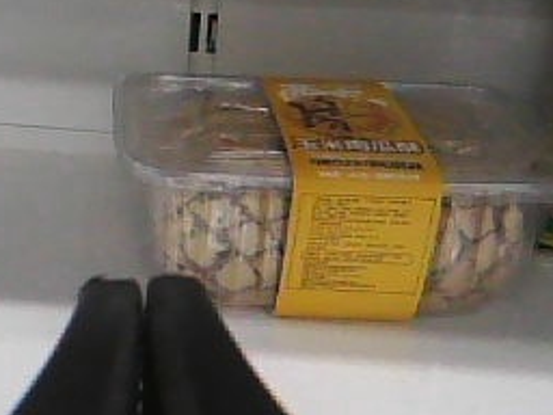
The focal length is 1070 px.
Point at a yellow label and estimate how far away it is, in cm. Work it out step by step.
Location: (366, 171)
Edges: (291, 201), (442, 193)
Span in pixels = √((442 - 291)² + (201 - 193)²) = 151 px
True span ≈ 7.2 cm
Distance from the camera = focal length · true span / span in pixels = 1070 · 7.2 / 151 = 51.0 cm
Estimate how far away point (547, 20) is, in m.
0.692
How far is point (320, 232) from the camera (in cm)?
51.9
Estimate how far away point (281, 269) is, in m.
0.537
